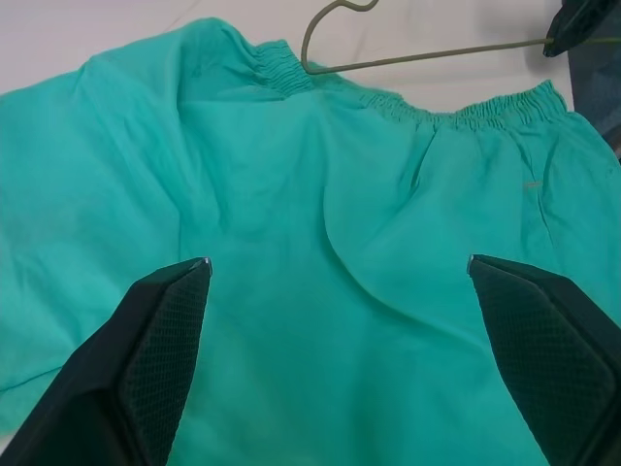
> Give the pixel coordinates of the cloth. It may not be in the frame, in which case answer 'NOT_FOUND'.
(x=320, y=244)
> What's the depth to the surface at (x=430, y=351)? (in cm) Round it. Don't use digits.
seventeen centimetres
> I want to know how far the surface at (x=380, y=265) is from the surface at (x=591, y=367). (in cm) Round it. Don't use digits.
thirteen centimetres
